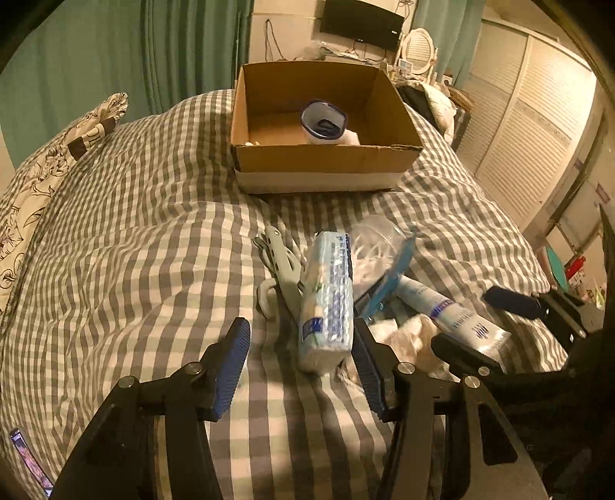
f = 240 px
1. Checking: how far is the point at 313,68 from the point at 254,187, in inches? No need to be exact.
About 8 in apart.
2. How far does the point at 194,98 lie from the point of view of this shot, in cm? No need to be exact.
About 31 cm.
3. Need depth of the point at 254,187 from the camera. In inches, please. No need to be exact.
Approximately 10 in.
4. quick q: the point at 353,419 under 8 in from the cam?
Yes.
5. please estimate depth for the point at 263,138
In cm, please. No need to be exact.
Approximately 32 cm.
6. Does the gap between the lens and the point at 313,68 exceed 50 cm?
No.
